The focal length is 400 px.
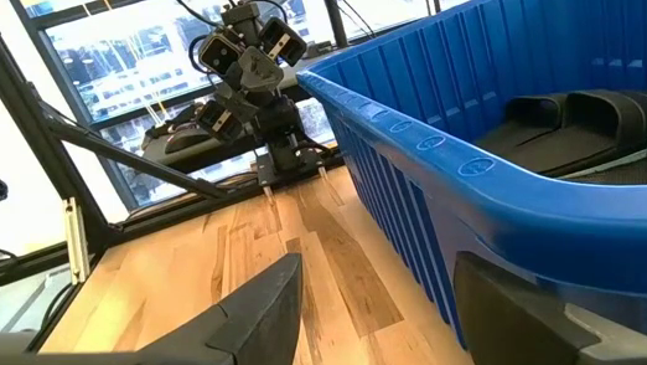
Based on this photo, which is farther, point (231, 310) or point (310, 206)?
point (310, 206)

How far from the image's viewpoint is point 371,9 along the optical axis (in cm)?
333.6

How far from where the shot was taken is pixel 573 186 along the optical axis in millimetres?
89

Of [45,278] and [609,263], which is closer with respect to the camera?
[609,263]

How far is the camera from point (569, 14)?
0.61 m

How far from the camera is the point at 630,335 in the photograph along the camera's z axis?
0.190ft

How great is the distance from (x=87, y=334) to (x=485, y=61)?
0.67 m

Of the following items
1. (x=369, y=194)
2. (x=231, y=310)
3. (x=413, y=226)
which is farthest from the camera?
(x=369, y=194)

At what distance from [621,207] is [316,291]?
1.268ft

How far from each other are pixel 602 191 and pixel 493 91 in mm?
598

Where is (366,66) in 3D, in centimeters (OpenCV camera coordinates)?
(6.3, -16.8, 58.8)

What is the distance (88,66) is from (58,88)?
313 millimetres

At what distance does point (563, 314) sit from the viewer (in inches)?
2.58

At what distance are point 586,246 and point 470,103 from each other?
58.8 cm

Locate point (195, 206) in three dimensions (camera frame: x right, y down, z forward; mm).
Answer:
(-247, 47, 783)

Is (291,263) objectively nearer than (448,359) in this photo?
Yes

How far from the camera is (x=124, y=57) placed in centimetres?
333.4

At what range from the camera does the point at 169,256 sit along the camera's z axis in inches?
25.32

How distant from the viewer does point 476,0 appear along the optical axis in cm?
59.9

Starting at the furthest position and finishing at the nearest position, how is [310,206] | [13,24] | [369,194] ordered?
[13,24]
[310,206]
[369,194]

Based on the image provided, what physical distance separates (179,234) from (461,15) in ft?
1.92

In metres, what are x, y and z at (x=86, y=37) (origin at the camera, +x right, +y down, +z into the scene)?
(-1.873, -1.139, 3.274)

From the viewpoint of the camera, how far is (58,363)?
35 mm
